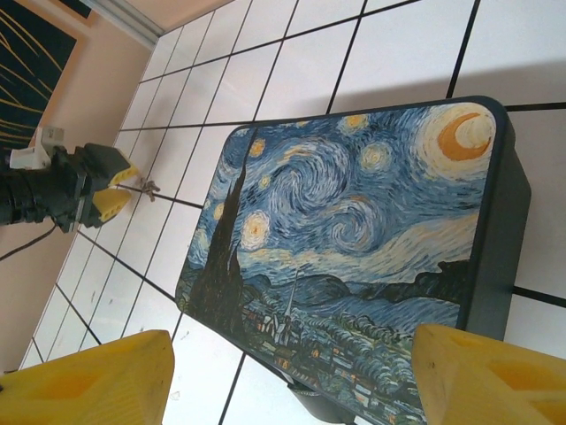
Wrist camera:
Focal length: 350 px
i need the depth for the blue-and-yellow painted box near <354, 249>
Looks like 149 mm.
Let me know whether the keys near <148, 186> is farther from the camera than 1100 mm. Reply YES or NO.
NO
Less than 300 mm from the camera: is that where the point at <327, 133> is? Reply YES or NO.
YES
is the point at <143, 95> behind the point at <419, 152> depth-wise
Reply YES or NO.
YES
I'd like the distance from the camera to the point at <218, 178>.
Roughly 236 mm from the viewpoint.
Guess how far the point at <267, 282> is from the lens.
That's 176 mm.
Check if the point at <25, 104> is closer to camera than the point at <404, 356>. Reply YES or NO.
NO
